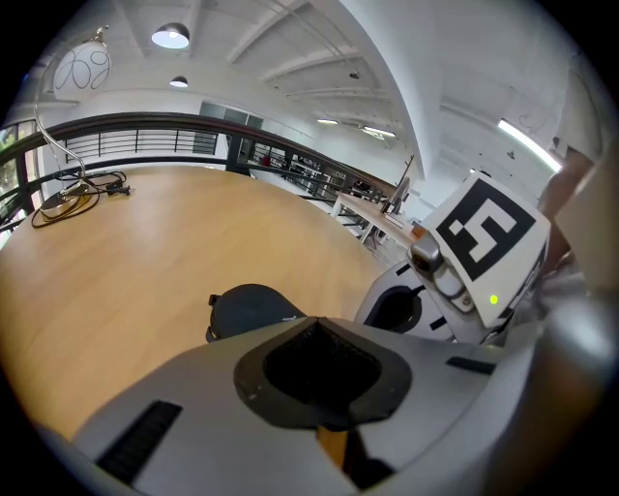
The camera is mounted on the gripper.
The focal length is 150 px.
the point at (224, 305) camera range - 10.8 cm
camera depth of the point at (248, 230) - 27.8 cm
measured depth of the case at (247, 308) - 11.9 cm
